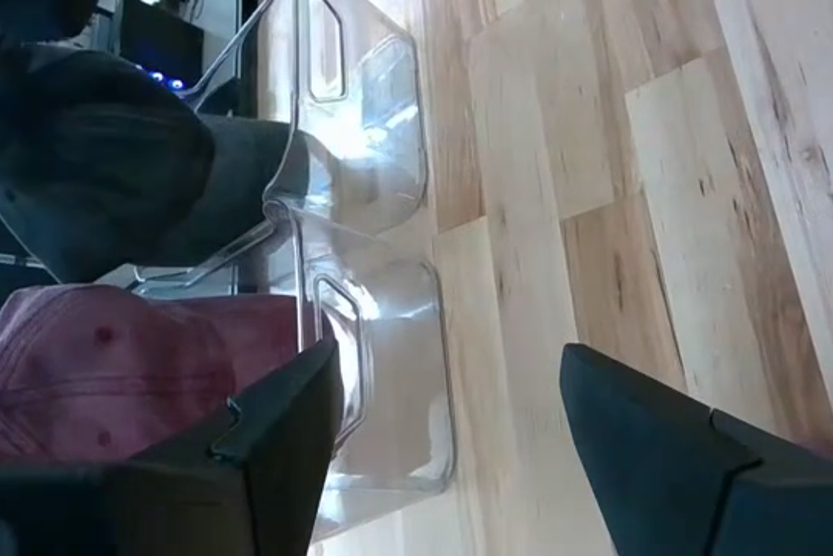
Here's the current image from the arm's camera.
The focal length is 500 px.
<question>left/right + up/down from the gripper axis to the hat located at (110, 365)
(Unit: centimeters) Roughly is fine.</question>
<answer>19 cm to the left, then 9 cm down</answer>
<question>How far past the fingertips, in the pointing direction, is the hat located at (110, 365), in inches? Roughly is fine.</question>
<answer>6 in</answer>
